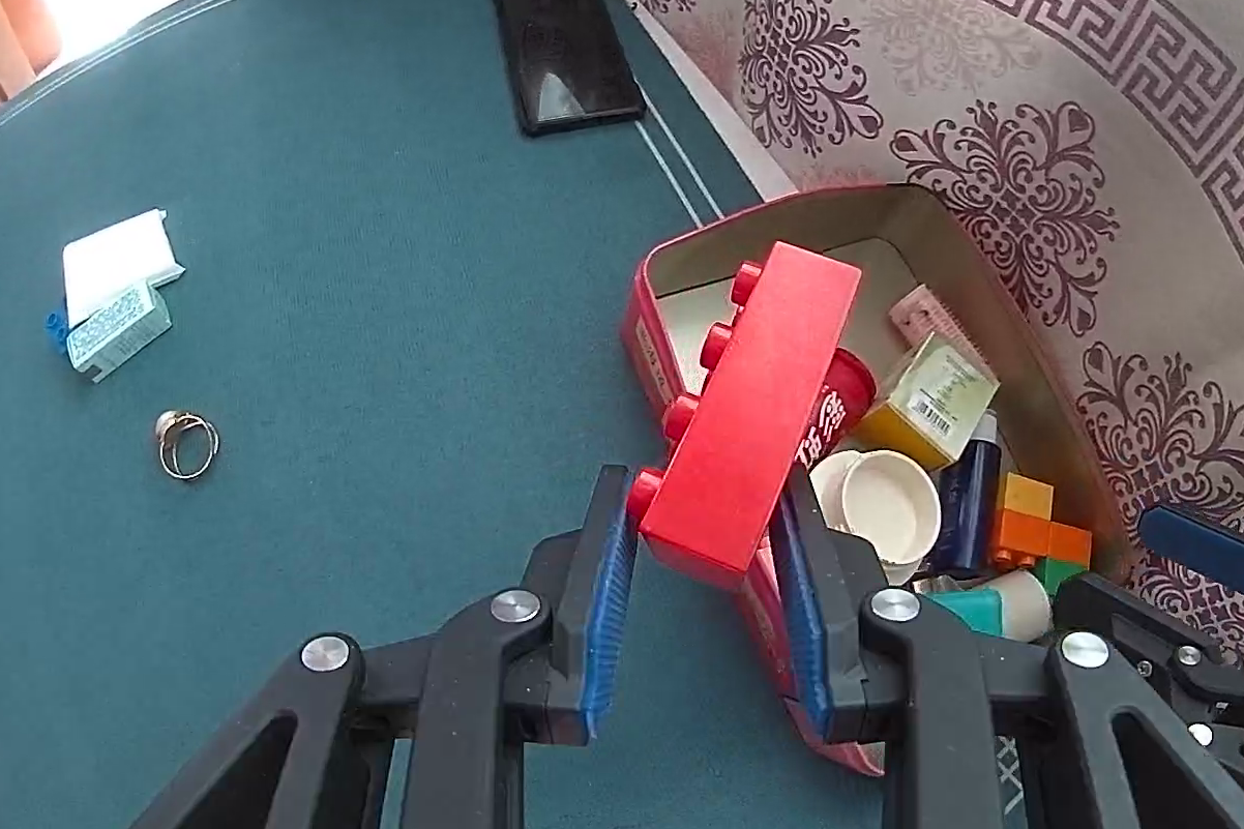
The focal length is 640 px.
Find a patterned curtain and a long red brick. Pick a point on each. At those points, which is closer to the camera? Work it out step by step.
Patterned curtain: pixel (1018, 46), depth ≈ 23.1 cm
Long red brick: pixel (760, 408), depth ≈ 10.5 cm
Depths: 10.5 < 23.1
Closer to the camera: long red brick
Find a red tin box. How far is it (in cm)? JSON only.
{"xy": [651, 335], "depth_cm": 26.2}
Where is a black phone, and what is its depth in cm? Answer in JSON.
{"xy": [565, 51], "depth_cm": 38.2}
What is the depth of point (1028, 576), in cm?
25.6
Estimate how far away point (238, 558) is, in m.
0.22
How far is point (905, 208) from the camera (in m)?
0.33
